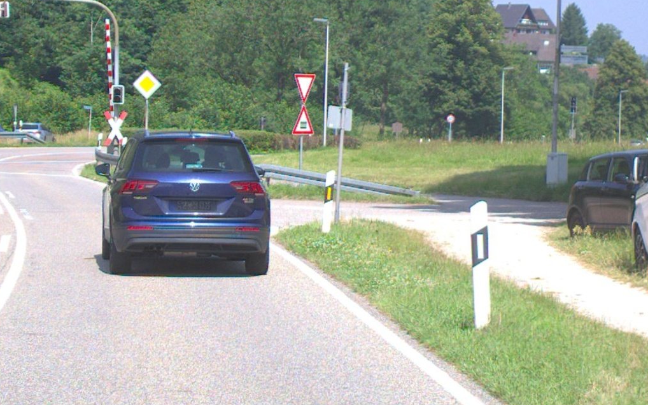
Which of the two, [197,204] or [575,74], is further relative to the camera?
[575,74]

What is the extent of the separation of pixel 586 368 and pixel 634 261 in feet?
43.9

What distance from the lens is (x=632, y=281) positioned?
2528 centimetres

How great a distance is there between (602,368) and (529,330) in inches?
87.0

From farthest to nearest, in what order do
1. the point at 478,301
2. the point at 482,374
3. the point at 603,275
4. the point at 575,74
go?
the point at 575,74, the point at 603,275, the point at 478,301, the point at 482,374

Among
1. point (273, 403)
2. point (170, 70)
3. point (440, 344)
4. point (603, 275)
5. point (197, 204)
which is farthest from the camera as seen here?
point (170, 70)

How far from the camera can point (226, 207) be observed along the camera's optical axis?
23560mm

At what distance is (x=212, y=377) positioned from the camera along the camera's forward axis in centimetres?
1458

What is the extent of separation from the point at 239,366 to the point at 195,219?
8256 millimetres

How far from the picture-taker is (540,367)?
577 inches

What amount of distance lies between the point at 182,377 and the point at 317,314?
17.3ft

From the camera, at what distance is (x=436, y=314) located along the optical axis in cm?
1849

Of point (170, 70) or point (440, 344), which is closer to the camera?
point (440, 344)

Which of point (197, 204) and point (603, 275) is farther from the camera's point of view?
point (603, 275)

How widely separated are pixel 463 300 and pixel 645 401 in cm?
726

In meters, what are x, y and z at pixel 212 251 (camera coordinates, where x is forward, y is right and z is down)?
(23.57, -1.21, 0.53)

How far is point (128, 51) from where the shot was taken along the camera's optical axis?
247 feet

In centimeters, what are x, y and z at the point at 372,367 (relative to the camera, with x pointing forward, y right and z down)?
(1543, 34, 115)

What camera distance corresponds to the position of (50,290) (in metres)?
22.5

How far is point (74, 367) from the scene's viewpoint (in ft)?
49.5

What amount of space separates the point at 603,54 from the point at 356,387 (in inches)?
1561

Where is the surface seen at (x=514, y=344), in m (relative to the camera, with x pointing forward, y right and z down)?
(15.93, 1.38, 1.03)

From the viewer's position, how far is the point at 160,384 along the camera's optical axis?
14.1 metres
